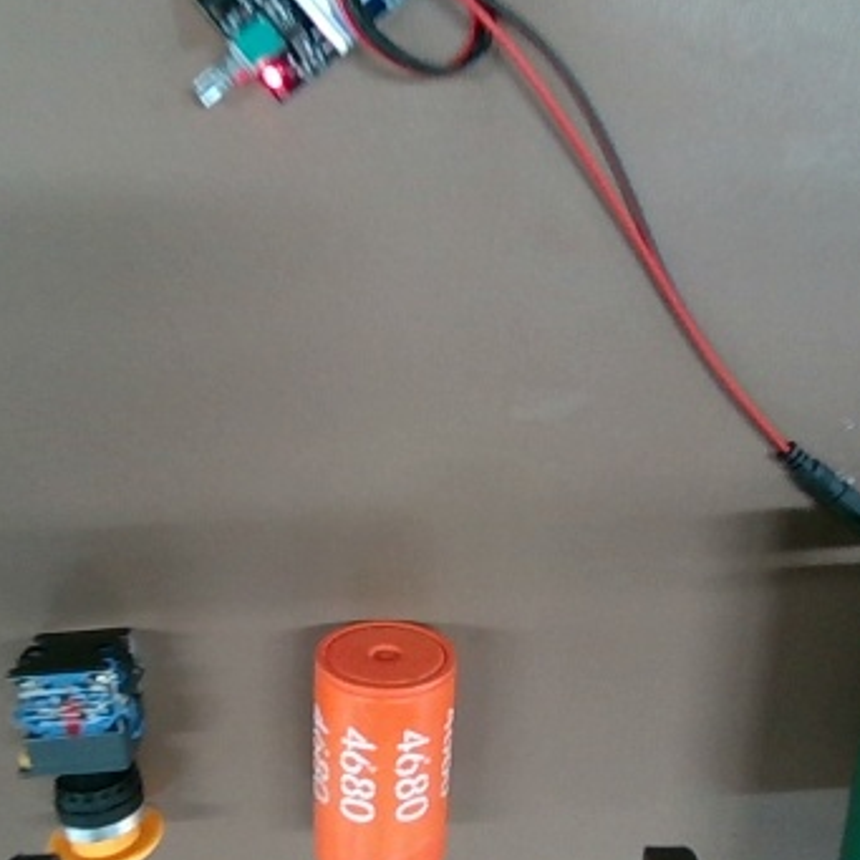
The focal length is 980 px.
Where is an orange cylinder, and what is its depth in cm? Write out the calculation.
Position in the image: (382, 674)
Endpoints: (313, 759), (450, 759)
Size in pixels = 450 - 313 = 137 px
Physical size ≈ 4.4 cm
Depth = focal length · physical size / size in pixels = 980 · 4.4 / 137 = 31.5 cm
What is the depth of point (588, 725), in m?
0.357
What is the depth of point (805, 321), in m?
0.305
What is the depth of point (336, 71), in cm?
27.2
